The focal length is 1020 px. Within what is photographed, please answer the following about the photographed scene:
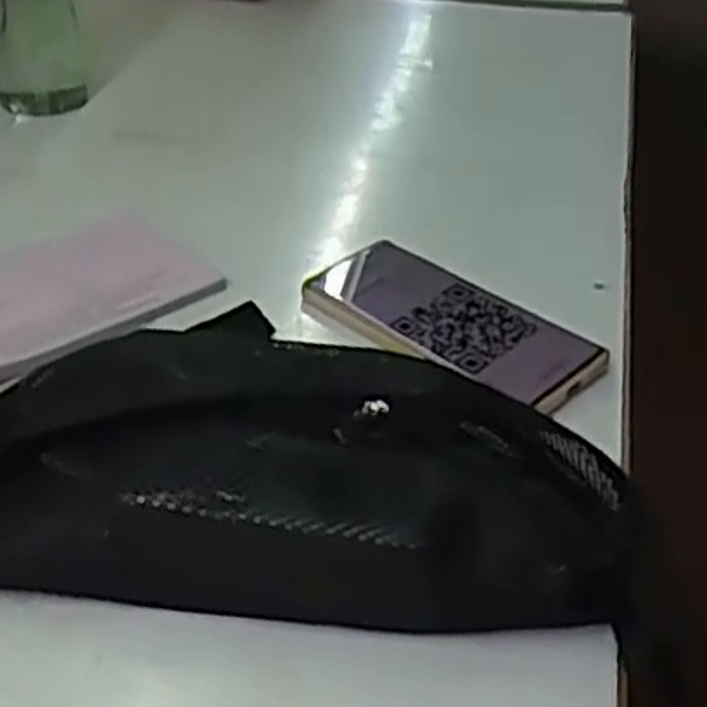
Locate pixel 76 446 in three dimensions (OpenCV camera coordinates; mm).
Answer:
(-116, 39, 423)

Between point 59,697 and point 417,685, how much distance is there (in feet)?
0.44

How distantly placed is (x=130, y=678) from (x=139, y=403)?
10.5 centimetres

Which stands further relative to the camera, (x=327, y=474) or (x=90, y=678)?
(x=327, y=474)

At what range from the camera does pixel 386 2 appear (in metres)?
1.07

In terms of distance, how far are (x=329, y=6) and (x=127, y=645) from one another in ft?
2.71

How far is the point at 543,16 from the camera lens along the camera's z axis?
1.05m

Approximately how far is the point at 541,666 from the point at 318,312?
0.26 m

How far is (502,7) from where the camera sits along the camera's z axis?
1.04 m

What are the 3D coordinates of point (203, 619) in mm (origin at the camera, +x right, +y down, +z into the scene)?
(-60, 106, 408)

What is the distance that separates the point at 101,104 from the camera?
32.53 inches

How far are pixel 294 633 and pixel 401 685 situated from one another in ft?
0.15

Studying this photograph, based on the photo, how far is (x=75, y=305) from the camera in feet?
1.89

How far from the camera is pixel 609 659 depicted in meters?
0.40

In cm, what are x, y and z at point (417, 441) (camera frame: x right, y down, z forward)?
(2.4, 3.3, 39.3)

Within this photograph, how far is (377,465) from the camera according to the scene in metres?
0.41

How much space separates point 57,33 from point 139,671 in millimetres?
568

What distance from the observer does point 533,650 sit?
40.4 cm

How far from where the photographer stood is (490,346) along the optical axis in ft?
1.82
